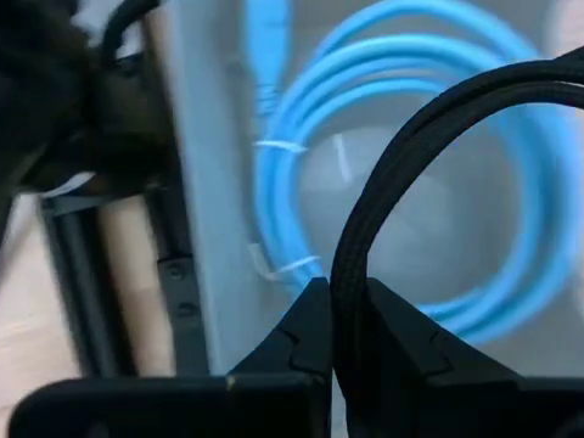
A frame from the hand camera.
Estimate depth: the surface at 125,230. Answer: 20.9 centimetres
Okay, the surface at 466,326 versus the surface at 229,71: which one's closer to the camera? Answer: The surface at 466,326
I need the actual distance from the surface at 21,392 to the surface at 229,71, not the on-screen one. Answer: 22.4 centimetres
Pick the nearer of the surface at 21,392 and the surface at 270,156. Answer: The surface at 270,156
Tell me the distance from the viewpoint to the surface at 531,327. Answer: 19.5 centimetres
